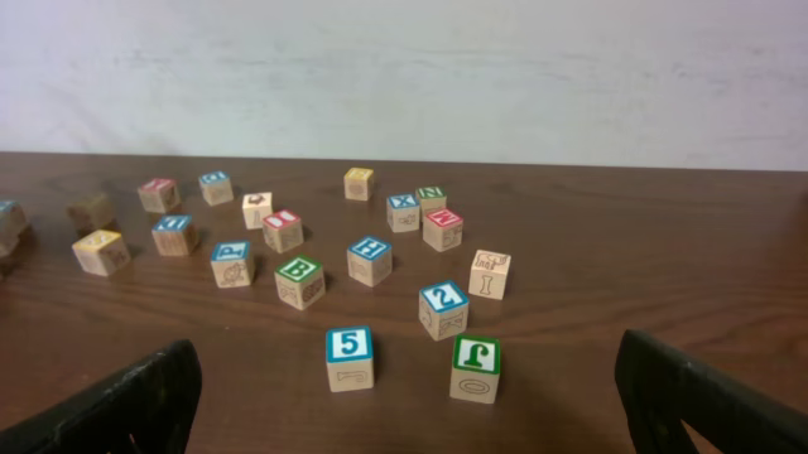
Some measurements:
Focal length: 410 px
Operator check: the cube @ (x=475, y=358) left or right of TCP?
For alignment with the cube @ (x=475, y=358), the direction of travel is right.
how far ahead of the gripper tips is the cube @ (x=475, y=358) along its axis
The remaining forward travel before the fingers are even with the cube @ (x=475, y=358) is 5.3in.
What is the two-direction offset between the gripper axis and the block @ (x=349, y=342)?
The alignment correction needed for the block @ (x=349, y=342) in gripper coordinates is 1.4in to the left and 4.6in down.
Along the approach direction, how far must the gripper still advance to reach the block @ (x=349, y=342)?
Moving straight along its axis, the tool tip reaches the level of the block @ (x=349, y=342) after 5.8in.
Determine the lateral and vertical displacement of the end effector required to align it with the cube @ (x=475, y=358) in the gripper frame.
To center the cube @ (x=475, y=358) on the tool axis, the gripper moves 1.9in to the right and 4.6in down.
